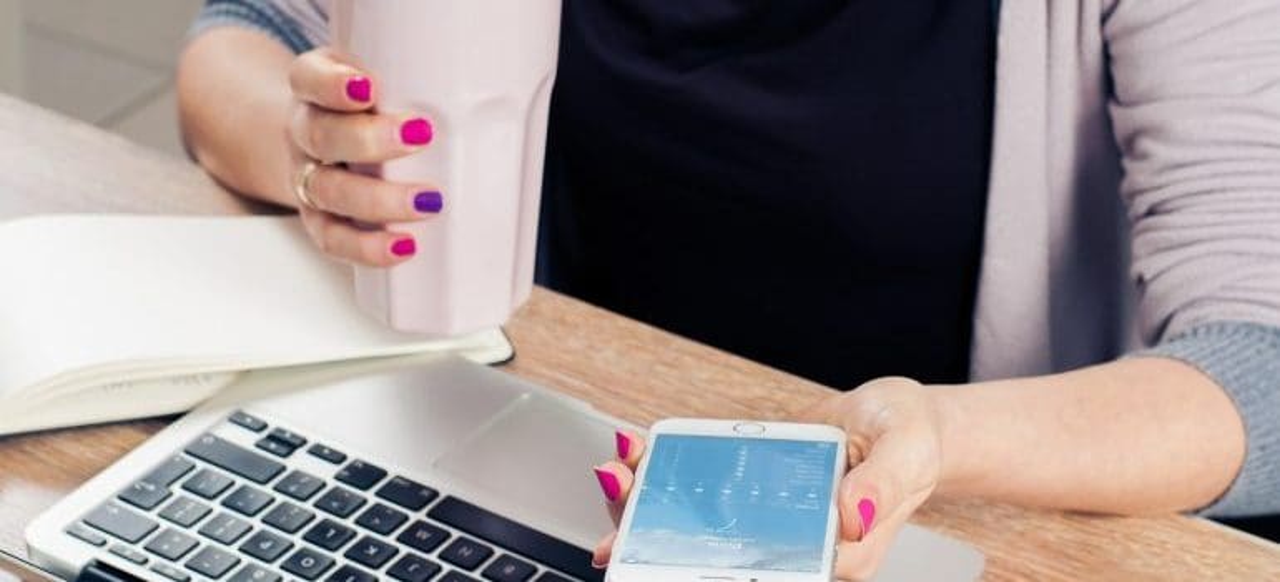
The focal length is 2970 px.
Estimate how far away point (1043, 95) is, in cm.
130.7
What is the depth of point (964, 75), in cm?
133.4
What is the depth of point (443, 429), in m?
1.12
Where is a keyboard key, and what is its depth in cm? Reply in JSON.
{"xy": [235, 459], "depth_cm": 108.8}
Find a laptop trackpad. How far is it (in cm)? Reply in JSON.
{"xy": [537, 468], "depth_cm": 109.7}
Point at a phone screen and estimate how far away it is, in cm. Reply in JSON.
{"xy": [733, 504], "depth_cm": 98.8}
